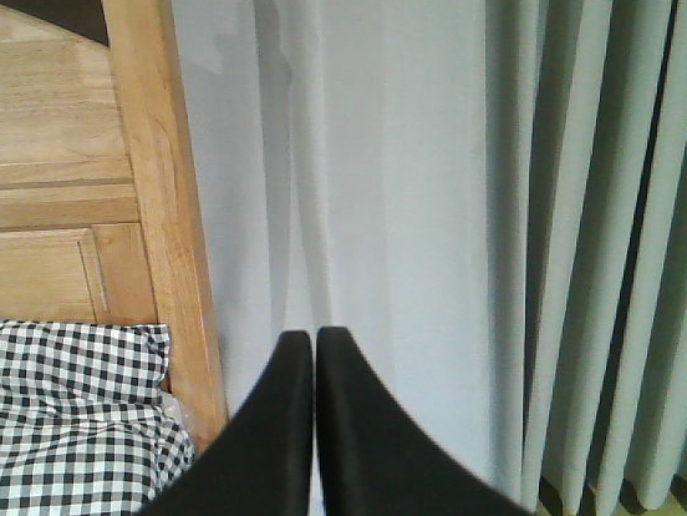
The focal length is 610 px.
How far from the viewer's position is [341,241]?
82.9 cm

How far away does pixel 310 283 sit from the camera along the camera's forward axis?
0.868 m

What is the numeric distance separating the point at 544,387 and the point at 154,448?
665 millimetres

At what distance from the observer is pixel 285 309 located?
0.913 meters

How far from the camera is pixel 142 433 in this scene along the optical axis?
2.348ft

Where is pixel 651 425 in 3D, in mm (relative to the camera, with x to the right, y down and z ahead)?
(546, 296, 1164)

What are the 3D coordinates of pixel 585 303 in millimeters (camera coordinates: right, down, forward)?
(399, 74, 1060)

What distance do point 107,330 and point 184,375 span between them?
11.7cm

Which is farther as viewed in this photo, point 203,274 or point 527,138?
point 527,138

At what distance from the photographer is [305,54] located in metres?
0.746

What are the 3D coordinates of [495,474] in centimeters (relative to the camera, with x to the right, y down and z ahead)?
(27.2, 38.6, 116.4)

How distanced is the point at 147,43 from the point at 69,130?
0.148 meters

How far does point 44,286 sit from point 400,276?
1.566 ft

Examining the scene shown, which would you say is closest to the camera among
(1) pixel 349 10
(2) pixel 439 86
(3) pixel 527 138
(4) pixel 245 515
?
(4) pixel 245 515

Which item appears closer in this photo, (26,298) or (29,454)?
(29,454)

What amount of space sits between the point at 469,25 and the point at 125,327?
586 millimetres

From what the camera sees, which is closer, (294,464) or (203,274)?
(294,464)

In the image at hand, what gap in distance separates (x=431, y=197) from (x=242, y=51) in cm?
32.2

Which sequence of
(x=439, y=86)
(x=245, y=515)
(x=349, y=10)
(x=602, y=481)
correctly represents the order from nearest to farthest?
(x=245, y=515) → (x=349, y=10) → (x=439, y=86) → (x=602, y=481)

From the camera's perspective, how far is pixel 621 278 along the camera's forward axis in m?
1.007

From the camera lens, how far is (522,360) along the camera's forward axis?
41.47 inches

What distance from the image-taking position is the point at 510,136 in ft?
2.976

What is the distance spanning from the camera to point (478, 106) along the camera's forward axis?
0.805 meters
